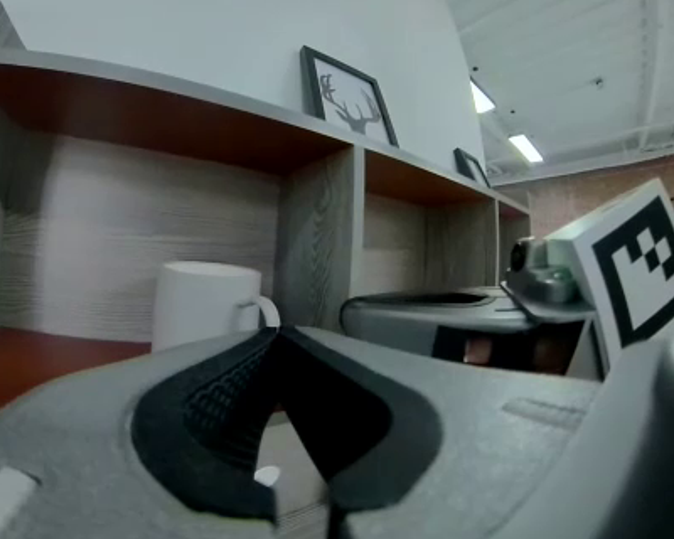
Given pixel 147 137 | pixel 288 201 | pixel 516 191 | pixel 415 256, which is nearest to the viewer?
pixel 147 137

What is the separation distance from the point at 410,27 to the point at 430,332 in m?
0.725

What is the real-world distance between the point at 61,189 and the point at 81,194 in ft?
0.074

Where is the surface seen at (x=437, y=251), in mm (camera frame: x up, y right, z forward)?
(28, 188, 479)

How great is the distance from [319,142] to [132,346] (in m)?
0.265

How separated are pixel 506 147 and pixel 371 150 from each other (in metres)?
4.276

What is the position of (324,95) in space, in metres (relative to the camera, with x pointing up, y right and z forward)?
(0.230, -0.009, 0.288)

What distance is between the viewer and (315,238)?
237 mm

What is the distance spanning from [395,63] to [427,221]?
13.24 inches

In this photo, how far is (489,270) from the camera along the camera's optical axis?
15.84 inches

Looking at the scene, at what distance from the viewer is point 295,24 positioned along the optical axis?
275 mm

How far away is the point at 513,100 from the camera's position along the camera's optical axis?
2.171m

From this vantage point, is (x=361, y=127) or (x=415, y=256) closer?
(x=361, y=127)

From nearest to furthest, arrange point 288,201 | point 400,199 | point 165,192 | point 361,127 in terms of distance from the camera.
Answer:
point 165,192, point 288,201, point 361,127, point 400,199

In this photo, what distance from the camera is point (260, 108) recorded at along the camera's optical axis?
0.138 m

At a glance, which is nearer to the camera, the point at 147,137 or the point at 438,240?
the point at 147,137

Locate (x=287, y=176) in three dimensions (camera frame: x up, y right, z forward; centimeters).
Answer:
(10.9, -5.7, 28.0)

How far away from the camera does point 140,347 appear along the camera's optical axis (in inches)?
8.21

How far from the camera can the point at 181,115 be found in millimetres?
131

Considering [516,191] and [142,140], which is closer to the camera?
[142,140]

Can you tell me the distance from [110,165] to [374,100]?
1.284 feet

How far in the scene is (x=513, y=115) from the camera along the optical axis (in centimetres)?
247.2

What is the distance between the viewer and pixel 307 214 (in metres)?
0.248
